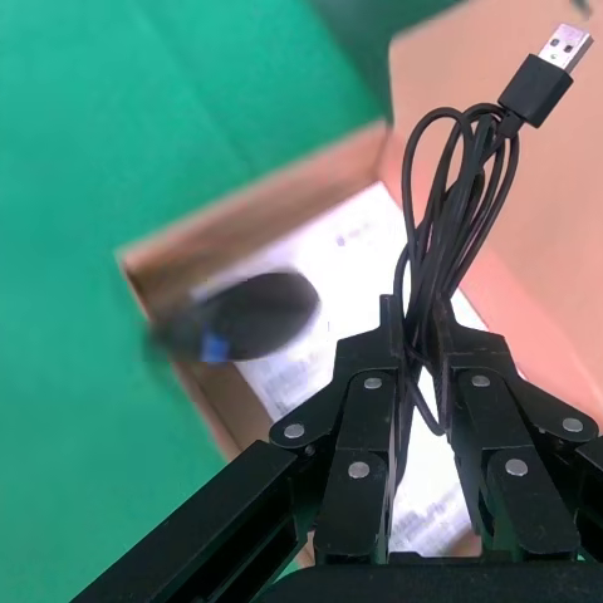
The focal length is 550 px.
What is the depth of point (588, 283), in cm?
33.4
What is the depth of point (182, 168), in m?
0.368
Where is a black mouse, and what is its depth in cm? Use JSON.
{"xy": [231, 327], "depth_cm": 32.6}
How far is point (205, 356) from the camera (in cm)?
32.0
